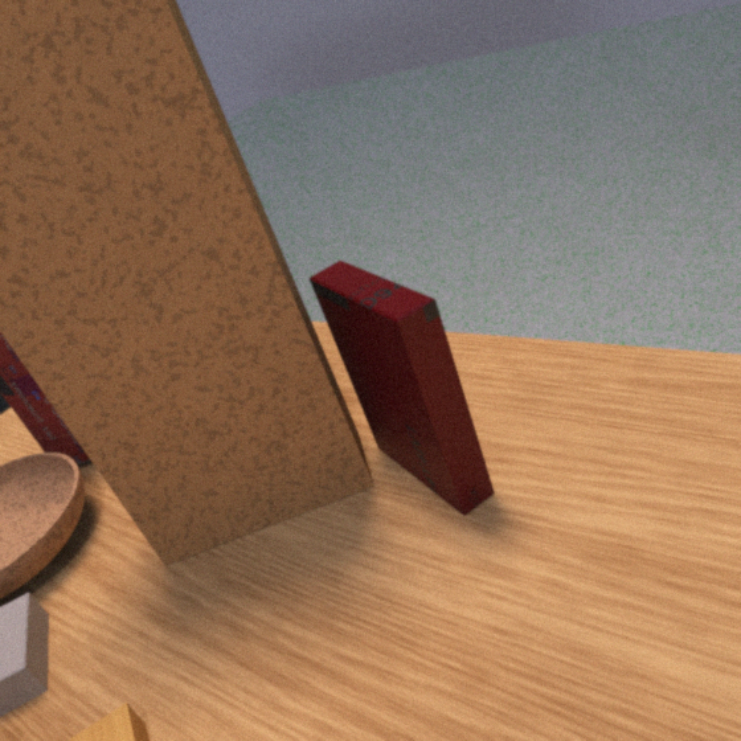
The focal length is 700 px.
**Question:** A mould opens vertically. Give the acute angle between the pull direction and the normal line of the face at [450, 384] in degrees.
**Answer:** 90

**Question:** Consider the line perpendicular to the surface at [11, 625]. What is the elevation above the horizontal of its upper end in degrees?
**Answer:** 90

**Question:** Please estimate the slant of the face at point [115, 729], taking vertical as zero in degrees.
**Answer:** 90

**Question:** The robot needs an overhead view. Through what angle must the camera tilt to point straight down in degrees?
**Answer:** 59

